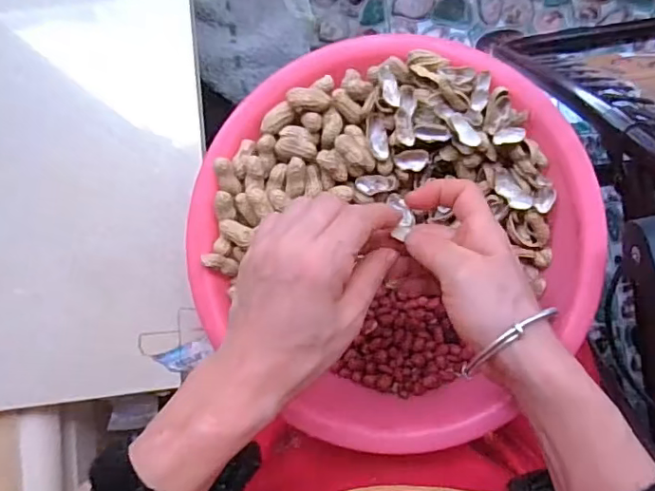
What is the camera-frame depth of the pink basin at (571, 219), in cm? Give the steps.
Edges: (185, 243), (607, 243)
Actual size across the view ≈ 29.5 cm
Size in the image = 607 - 185 = 422 px
Focal length ≈ 540 px
Depth = focal length × actual size / size in the image = 540 × 29.5 / 422 = 37.7 cm
